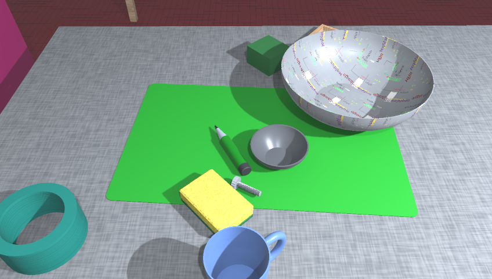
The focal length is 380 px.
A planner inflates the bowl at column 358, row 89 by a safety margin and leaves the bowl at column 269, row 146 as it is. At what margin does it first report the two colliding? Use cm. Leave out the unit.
3.0
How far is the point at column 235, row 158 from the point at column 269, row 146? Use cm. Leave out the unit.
6.5
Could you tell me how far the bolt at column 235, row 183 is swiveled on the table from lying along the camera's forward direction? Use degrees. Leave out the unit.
60
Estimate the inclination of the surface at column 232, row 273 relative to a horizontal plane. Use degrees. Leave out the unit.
0
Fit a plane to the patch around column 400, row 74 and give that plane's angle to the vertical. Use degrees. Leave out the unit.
42
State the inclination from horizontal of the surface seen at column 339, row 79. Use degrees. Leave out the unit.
30
